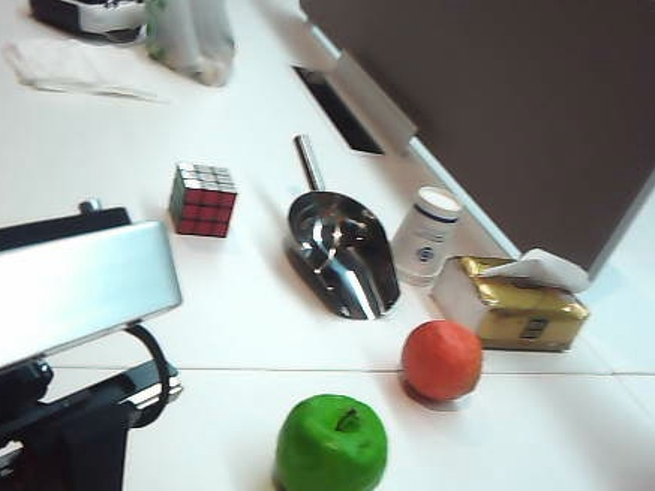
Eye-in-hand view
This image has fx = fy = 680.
Q: From the camera's view, which of the two is not the leftmost: the puzzle cube at (203, 190) or the orange fruit at (442, 349)?
A: the puzzle cube
B: the orange fruit
A: B
Q: If the white bottle at (418, 247) slid into the puzzle cube at (203, 190), which way would the puzzle cube at (203, 190) get knocked from the camera's view, left or right?
A: left
B: right
A: A
Q: Which direction, right or left, would you tug the orange fruit at (442, 349) to get it nearer the middle of the image?
A: left
B: right
A: A
